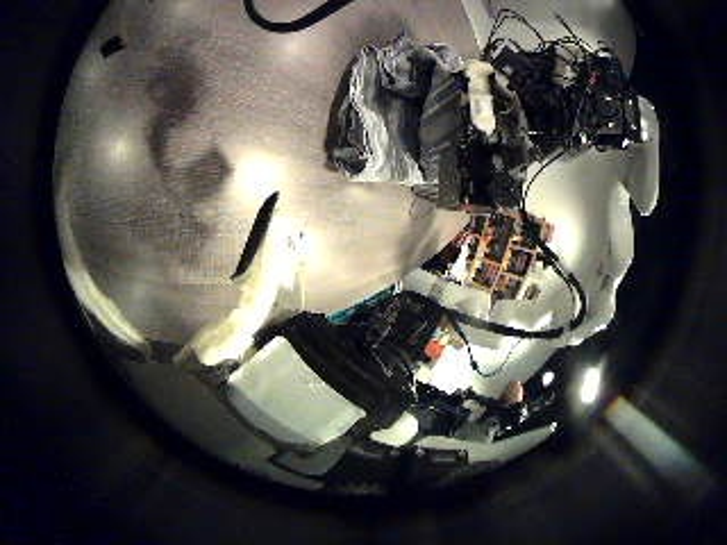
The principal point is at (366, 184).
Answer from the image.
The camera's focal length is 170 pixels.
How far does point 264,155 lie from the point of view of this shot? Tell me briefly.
Around 14.0 cm.
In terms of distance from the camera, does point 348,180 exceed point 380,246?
No.
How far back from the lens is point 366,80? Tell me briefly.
The depth is 19.0 cm.
